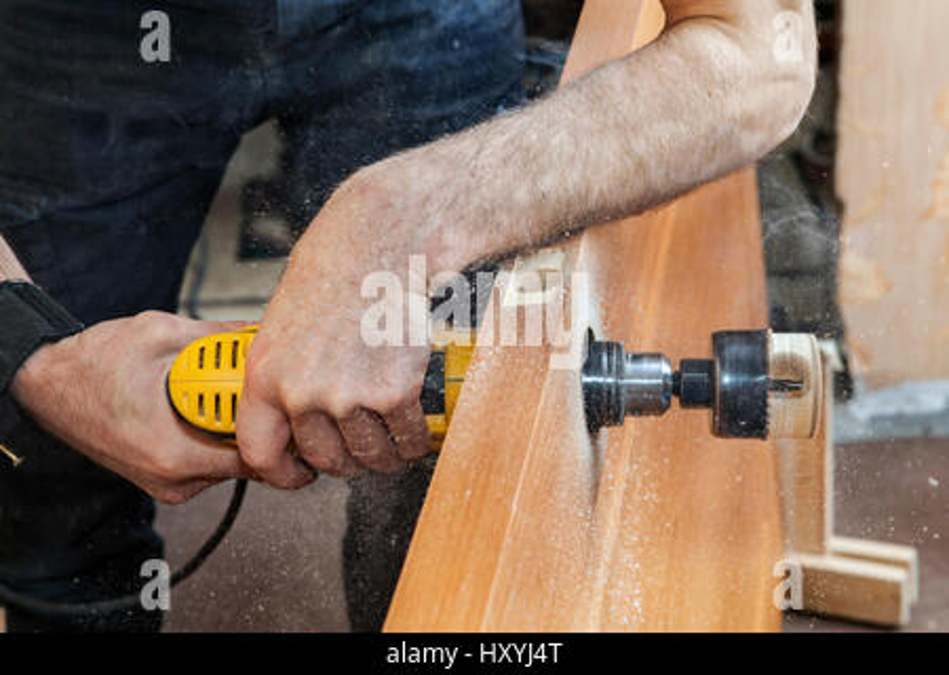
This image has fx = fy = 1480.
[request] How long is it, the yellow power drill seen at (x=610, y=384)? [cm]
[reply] 30.7 cm
